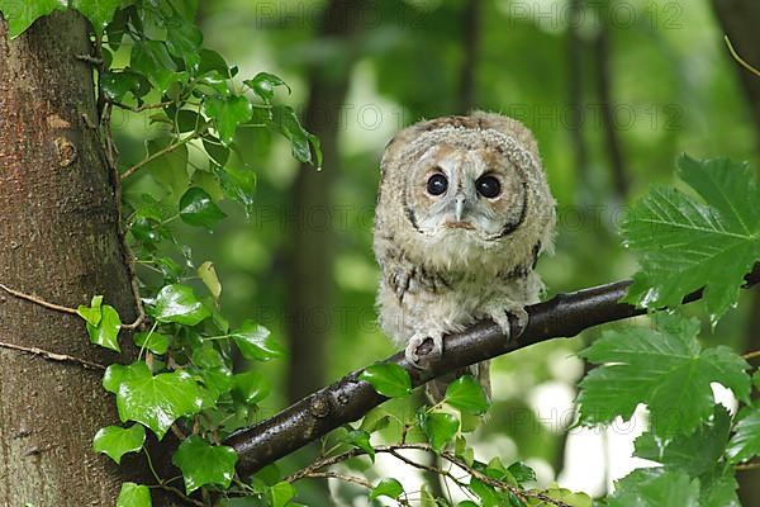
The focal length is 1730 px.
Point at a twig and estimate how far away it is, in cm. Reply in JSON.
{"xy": [158, 155], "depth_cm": 125.4}
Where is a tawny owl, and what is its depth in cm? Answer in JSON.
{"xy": [460, 228], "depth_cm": 156.8}
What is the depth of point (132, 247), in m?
1.28
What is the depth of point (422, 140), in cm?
162.4
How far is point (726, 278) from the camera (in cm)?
109.1
